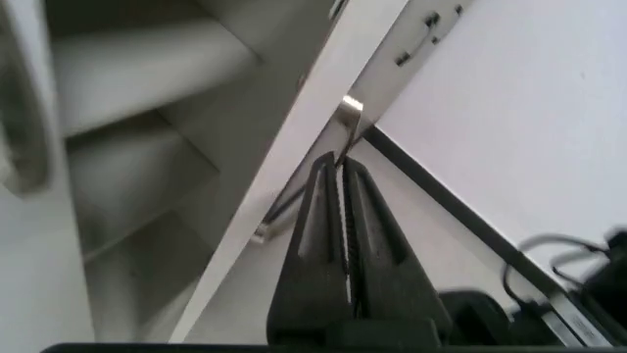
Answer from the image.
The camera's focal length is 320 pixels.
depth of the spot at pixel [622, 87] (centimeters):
75.4
